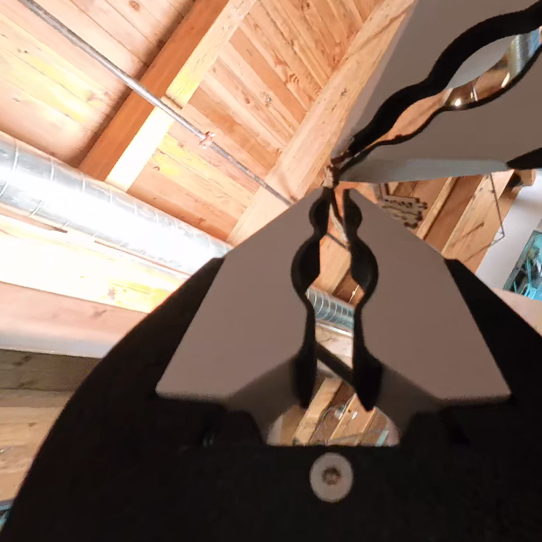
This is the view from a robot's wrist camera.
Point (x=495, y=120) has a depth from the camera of 0.1 meters.
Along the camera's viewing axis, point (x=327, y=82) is 3.1 meters out.
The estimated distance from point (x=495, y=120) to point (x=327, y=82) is 3.5 meters.
